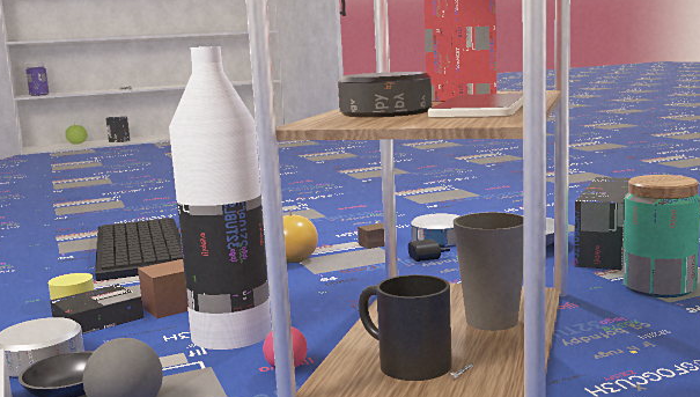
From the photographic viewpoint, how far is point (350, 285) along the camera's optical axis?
1.000 m

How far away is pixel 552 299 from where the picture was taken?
88.2cm

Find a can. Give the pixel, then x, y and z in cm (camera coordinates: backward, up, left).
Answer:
(37, 342), at (-76.7, -14.2, 30.8)

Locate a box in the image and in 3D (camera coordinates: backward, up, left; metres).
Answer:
(100, 308), at (-0.886, -0.126, 0.285)

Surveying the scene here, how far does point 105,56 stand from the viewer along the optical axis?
8.847 feet

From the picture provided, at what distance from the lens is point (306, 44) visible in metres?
2.546

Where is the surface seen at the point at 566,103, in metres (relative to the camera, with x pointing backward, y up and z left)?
(-0.866, 0.107, -0.245)

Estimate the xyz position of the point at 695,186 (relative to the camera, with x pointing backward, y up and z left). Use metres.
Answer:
(-0.869, 0.013, -0.395)

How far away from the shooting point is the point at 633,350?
750 mm

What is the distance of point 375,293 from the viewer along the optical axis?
739 mm

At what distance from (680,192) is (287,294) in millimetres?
486

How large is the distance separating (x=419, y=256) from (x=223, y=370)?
0.397 metres

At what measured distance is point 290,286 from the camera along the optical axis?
1009 mm

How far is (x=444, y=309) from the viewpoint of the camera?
27.23 inches

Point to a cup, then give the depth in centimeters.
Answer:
(491,267), 77.7 centimeters
